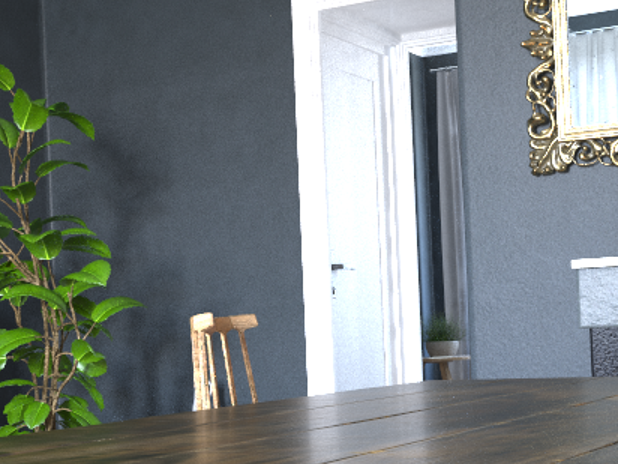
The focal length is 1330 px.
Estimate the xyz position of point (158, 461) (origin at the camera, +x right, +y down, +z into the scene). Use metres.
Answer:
(-0.11, 0.17, 1.00)

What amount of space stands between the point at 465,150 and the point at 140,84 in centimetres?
236

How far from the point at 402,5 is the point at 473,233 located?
206 centimetres

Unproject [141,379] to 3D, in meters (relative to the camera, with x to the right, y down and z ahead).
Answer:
(-0.76, 0.67, 6.02)

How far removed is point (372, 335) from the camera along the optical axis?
20.2 ft

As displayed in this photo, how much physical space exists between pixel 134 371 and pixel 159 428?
4.74 meters

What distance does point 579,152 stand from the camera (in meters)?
3.98

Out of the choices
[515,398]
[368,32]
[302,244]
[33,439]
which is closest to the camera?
[33,439]

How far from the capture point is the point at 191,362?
5901mm

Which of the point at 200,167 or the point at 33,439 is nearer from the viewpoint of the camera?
the point at 33,439

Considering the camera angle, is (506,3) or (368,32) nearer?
(506,3)

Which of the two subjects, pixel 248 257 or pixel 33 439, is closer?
pixel 33 439

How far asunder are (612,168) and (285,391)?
85.7 inches

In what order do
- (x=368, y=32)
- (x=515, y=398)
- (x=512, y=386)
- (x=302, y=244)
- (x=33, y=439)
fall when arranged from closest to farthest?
(x=33, y=439) < (x=515, y=398) < (x=512, y=386) < (x=302, y=244) < (x=368, y=32)

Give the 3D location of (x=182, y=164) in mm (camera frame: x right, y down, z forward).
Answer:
(-570, -301, 5973)

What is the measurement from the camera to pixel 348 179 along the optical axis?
6.05 m

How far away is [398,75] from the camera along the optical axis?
6.51 metres

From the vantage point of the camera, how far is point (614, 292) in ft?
10.8

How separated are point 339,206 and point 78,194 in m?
1.25

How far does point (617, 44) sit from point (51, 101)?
3200 mm

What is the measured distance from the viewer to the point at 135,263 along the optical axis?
6063 millimetres

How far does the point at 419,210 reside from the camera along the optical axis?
10378mm

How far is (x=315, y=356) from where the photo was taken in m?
5.58
